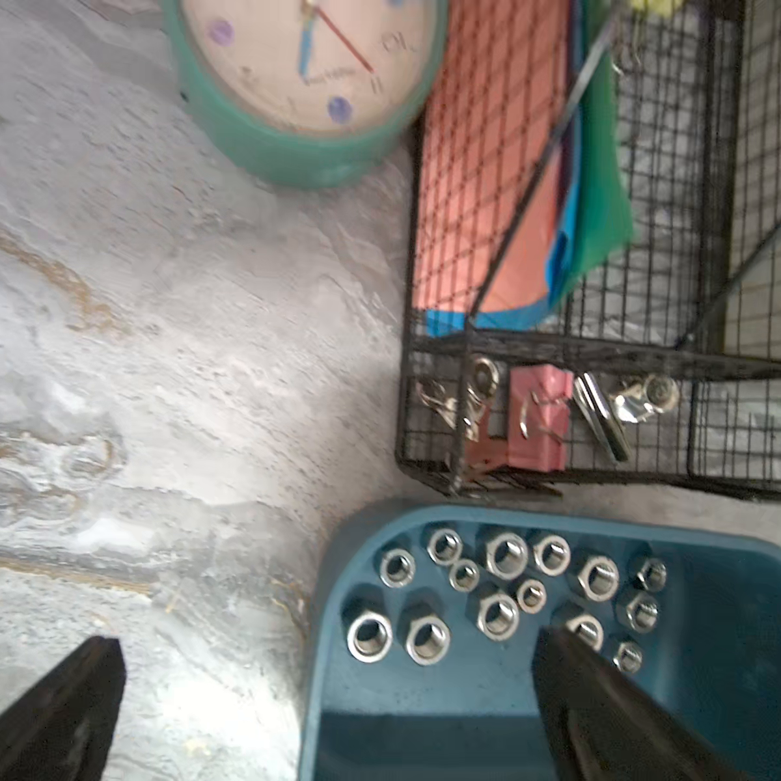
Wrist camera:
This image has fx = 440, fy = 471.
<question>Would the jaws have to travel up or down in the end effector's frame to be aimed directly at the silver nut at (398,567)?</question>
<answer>down</answer>
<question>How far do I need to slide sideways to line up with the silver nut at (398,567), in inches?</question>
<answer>right by 1.4 inches</answer>
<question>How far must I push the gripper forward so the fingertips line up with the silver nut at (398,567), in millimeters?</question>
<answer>~104 millimeters</answer>
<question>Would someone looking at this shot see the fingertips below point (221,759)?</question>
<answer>no</answer>
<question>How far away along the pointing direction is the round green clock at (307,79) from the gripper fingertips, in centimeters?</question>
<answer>~16.5 centimeters</answer>
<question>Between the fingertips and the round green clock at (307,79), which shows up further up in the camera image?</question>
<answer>the round green clock at (307,79)</answer>
